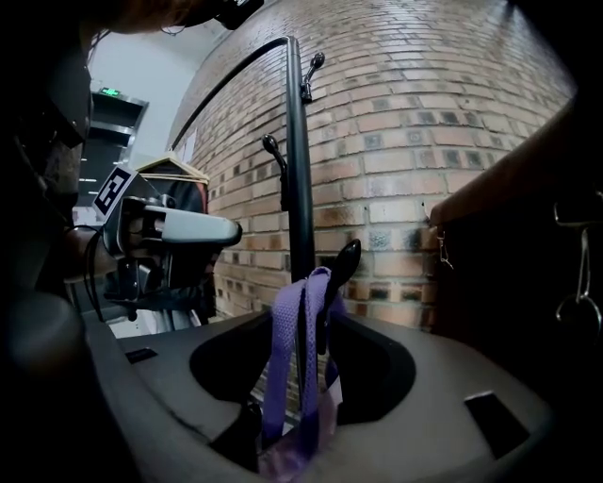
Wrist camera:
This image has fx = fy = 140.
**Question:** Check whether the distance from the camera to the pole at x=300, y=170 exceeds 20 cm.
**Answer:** no

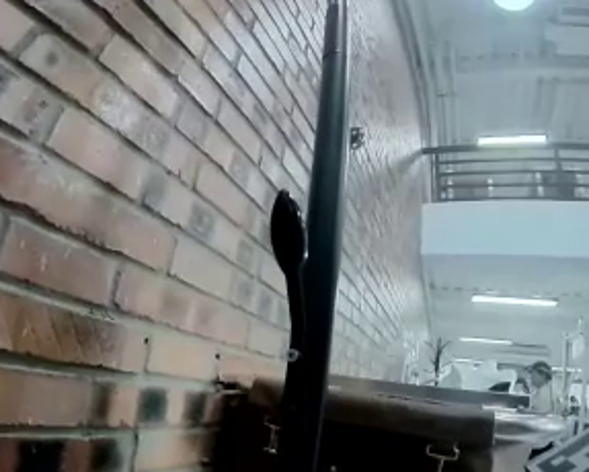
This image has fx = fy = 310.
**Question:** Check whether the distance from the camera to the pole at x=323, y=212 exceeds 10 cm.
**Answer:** yes

